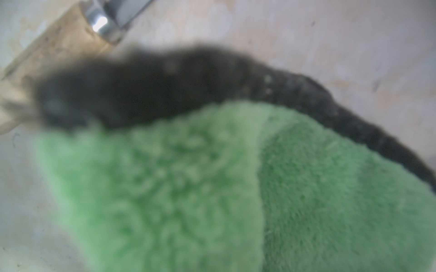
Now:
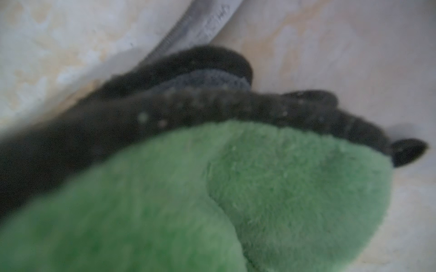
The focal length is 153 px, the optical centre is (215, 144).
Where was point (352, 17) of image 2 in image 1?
out of view
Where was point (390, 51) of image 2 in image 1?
out of view
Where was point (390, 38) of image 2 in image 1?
out of view
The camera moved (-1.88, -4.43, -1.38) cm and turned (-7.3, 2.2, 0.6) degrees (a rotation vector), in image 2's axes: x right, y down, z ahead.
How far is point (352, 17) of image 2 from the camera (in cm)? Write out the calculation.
Same point in image 1: out of view, so can't triangulate
Depth: about 6.1 cm
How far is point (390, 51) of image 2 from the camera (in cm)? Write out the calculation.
Same point in image 1: out of view, so can't triangulate
Depth: about 6.2 cm
